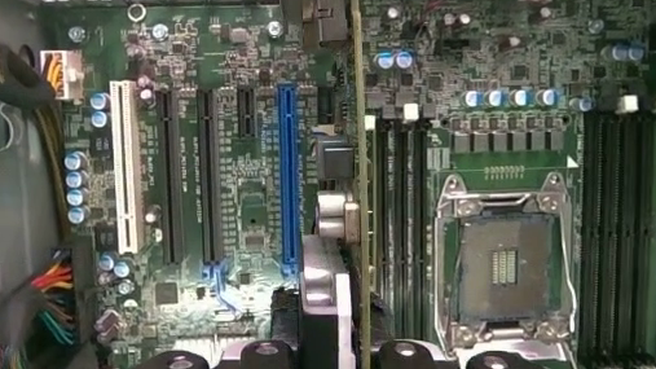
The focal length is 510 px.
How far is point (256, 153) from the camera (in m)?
0.266
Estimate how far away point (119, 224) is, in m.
0.252
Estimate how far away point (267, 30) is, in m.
0.262
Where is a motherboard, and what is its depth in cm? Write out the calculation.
Position in the image: (511, 123)
Endpoints: (68, 154), (654, 192)
Apparent size = sqrt((654 - 68)**2 + (192 - 154)**2) = 587 px
Actual size ~ 31.1 cm
Depth = focal length * actual size / apparent size = 510 * 31.1 / 587 = 27.0 cm
